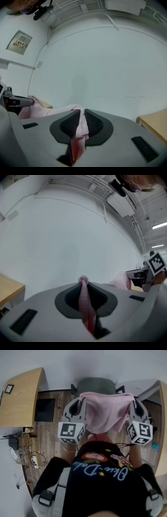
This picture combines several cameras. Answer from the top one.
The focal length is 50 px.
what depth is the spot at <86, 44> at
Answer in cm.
57.6 cm
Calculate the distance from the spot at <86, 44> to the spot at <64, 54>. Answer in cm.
36.3 cm
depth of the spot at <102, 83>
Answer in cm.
48.7 cm
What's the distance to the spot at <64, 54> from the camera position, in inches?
26.8 in
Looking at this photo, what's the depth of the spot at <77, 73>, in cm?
59.1 cm
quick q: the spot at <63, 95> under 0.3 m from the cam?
no
